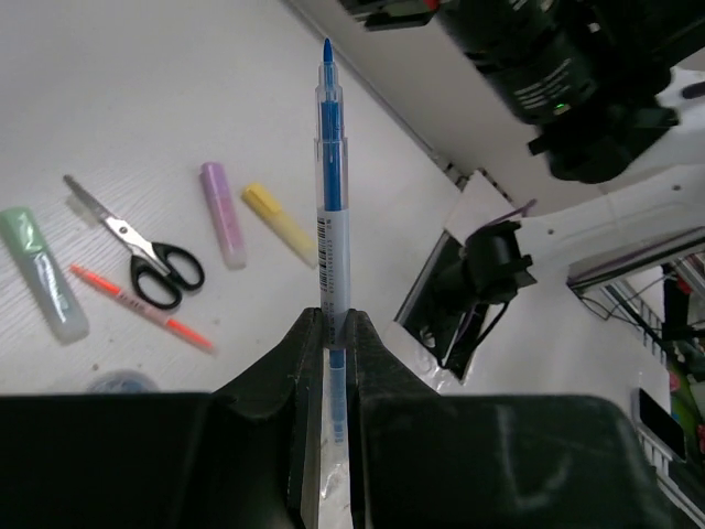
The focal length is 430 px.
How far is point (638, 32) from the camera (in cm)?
20.1
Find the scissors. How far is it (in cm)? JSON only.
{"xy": [150, 256], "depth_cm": 40.3}
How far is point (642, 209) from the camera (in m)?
0.43
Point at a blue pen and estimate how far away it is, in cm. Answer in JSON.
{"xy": [332, 143], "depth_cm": 12.2}
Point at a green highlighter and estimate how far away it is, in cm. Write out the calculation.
Location: (20, 234)
Opposite edges: (7, 209), (76, 340)
Size in the image = √((76 − 7)² + (340 − 209)²) = 148 px
Physical size ≈ 12.1 cm
Depth = focal length × physical size ÷ size in the image = 430 × 12.1 ÷ 148 = 35.2 cm
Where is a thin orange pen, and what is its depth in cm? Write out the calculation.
Location: (94, 280)
Opposite edges: (70, 267), (213, 348)
Size in the image = √((213 − 70)² + (348 − 267)²) = 164 px
Physical size ≈ 14.0 cm
Depth = focal length × physical size ÷ size in the image = 430 × 14.0 ÷ 164 = 36.7 cm
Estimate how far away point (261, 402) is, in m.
0.07
